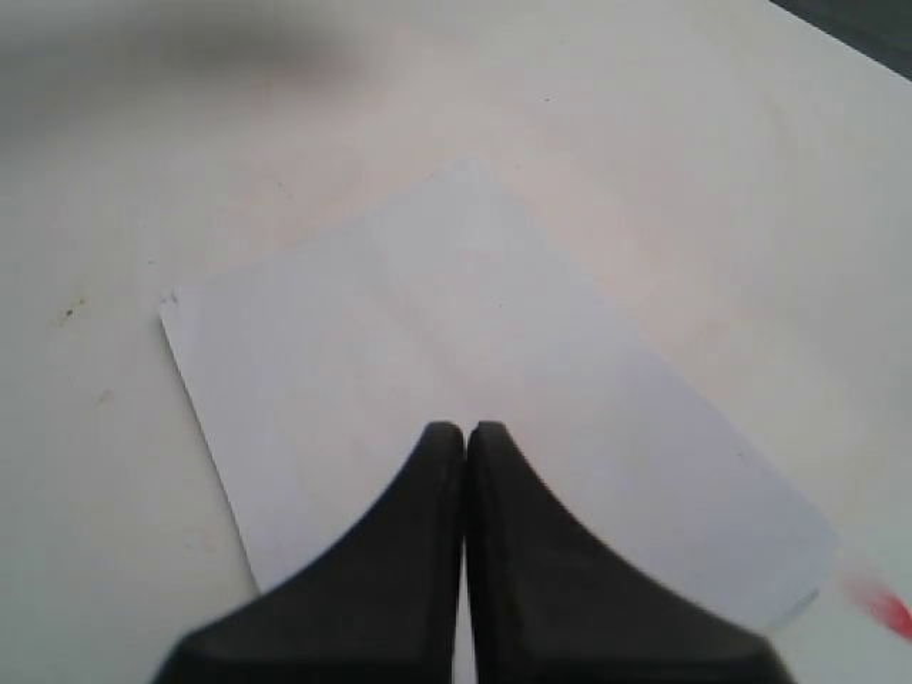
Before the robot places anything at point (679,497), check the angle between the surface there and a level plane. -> approx. 0 deg
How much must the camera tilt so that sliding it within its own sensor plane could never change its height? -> approx. 34 deg
